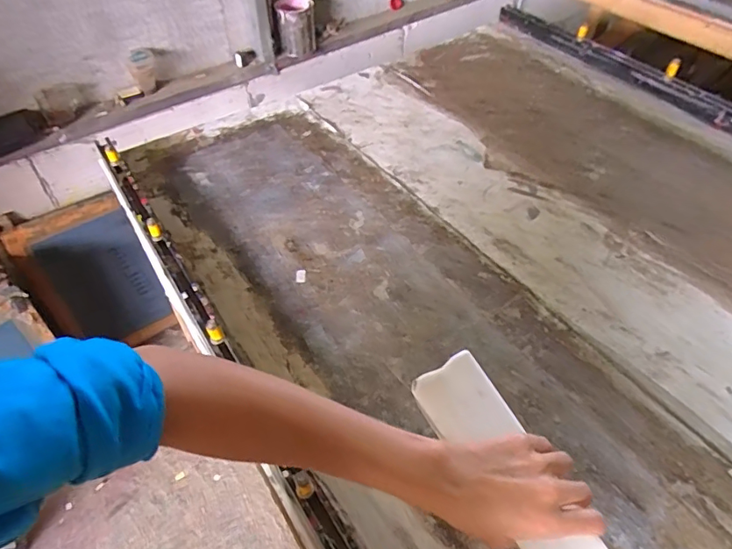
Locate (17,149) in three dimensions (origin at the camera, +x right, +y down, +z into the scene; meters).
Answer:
(-0.830, -0.297, 1.161)

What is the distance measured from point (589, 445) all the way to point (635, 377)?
0.114 m

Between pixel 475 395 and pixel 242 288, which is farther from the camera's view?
pixel 242 288

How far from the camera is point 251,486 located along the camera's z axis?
1.257m

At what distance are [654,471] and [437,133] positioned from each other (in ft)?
2.103

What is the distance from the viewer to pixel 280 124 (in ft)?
3.113

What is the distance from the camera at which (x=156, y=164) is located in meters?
0.863

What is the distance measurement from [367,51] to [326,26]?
0.502 ft

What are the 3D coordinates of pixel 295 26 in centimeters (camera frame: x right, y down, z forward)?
(-20.2, -71.3, 142.4)

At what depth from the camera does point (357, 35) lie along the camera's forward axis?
5.180ft

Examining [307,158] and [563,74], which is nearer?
[307,158]

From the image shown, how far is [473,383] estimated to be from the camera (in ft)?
1.395

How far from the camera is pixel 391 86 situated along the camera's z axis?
1.055m

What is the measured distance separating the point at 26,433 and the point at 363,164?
71.4 centimetres

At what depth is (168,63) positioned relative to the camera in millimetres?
1316

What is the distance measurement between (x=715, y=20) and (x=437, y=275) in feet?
3.807

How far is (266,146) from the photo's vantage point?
35.54 inches

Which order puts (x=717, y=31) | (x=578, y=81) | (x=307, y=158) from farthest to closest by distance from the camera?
(x=717, y=31) > (x=578, y=81) > (x=307, y=158)

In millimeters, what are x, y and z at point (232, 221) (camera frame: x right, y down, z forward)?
(-208, -83, 769)

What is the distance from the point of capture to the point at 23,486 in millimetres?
235

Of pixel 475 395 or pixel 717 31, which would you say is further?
pixel 717 31

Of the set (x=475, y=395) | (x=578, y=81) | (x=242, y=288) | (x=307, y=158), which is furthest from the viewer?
(x=578, y=81)

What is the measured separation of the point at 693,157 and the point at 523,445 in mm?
738
